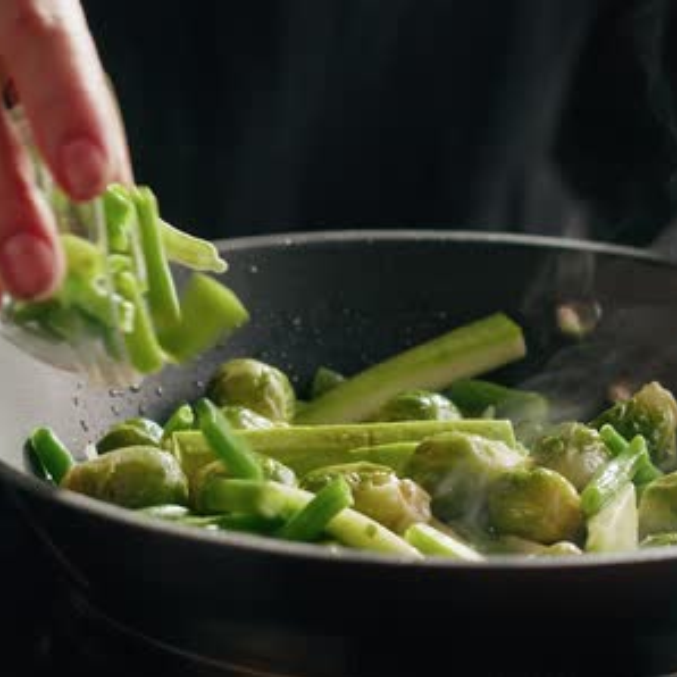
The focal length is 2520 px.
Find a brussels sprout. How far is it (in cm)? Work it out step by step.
Position in the image: (378, 494)
Endpoints: (312, 471), (430, 514)
Apparent span = sqrt((430 - 312)**2 + (514 - 471)**2) = 126 px
Real span ~ 3.3 cm
Depth = focal length * real span / apparent span = 2520 * 3.3 / 126 = 66.0 cm
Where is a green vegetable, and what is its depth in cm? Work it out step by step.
Position in the image: (330, 439)
Endpoints: (176, 448), (507, 425)
Apparent span = sqrt((507 - 176)**2 + (448 - 425)**2) = 332 px
Real span ~ 9.2 cm
Depth = focal length * real span / apparent span = 2520 * 9.2 / 332 = 69.8 cm
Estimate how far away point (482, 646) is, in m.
0.577
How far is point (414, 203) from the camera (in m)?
1.039
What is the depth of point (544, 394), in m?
0.786
